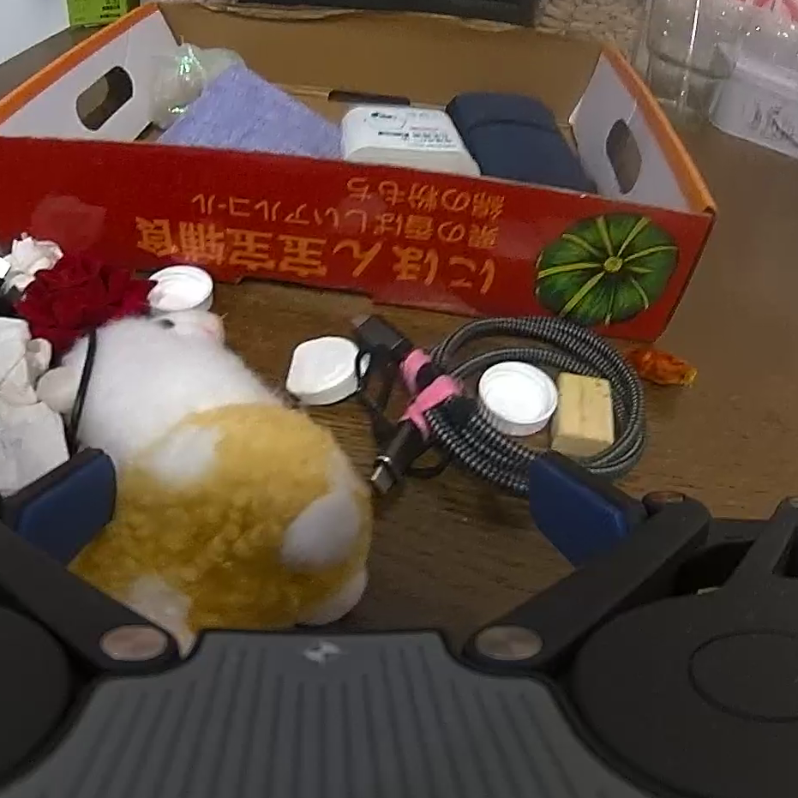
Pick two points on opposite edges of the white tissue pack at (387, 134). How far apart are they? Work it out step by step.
Real size ≈ 6.3 cm
Edge pixels: (340, 129), (463, 143)
Apparent size = sqrt((463 - 340)^2 + (143 - 129)^2) = 124 px
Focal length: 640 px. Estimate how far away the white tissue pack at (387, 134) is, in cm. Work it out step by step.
Distance = focal length * real size / apparent size = 640 * 6.3 / 124 = 32.5 cm
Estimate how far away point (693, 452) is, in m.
0.219
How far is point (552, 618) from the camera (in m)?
0.060
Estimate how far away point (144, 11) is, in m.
0.407
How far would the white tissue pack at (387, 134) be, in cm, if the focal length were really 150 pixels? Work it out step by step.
Distance = focal length * real size / apparent size = 150 * 6.3 / 124 = 7.6 cm
